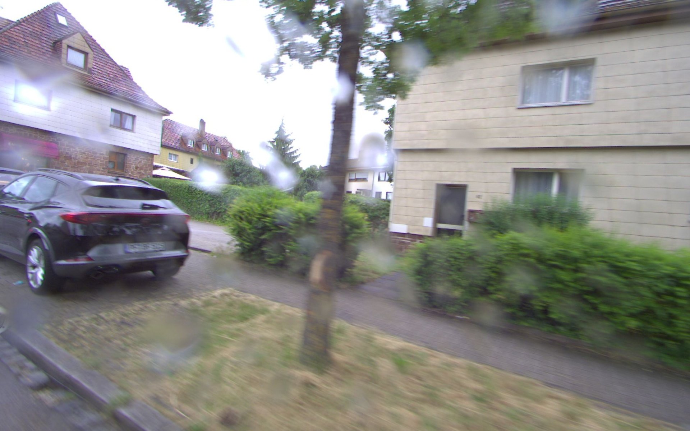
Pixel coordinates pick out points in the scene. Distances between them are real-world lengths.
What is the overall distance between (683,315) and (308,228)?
219 inches

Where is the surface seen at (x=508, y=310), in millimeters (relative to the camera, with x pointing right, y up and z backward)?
(2307, -1169, -5050)

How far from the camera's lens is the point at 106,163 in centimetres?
2252

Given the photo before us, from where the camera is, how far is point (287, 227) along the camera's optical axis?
6.95 meters

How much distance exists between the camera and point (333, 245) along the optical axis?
283 cm

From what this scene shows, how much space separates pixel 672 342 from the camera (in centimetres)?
421

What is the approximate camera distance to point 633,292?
422cm

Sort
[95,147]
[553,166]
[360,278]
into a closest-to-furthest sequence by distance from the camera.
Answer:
1. [360,278]
2. [553,166]
3. [95,147]

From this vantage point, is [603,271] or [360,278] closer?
[603,271]

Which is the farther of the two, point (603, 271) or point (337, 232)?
point (603, 271)

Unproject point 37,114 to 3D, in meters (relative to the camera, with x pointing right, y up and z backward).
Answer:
(-16.65, 5.75, -19.08)

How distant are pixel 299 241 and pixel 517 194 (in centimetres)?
672

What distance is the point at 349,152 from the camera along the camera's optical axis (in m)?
2.84

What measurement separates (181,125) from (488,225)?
197ft

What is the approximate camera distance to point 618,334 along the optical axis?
4514mm

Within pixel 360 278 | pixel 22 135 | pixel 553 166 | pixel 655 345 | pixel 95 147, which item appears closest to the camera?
pixel 655 345

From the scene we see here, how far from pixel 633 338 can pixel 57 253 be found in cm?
704

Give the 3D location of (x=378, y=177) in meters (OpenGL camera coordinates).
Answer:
(4.46, 6.30, -49.30)

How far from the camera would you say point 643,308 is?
4198 mm

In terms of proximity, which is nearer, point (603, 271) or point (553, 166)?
point (603, 271)

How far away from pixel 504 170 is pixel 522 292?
532cm

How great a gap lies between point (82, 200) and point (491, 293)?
5.55m

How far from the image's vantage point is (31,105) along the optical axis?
19.0 m
